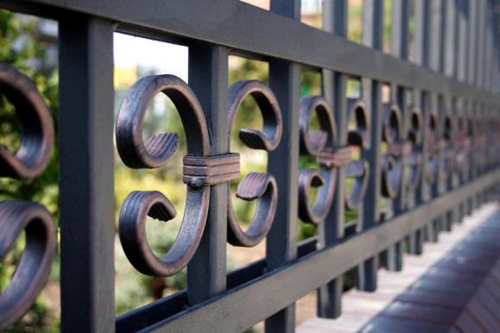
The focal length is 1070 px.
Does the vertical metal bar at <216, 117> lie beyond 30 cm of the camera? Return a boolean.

true

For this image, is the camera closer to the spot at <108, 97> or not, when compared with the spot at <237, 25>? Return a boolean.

true

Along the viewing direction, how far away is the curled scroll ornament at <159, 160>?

around 67.7 cm

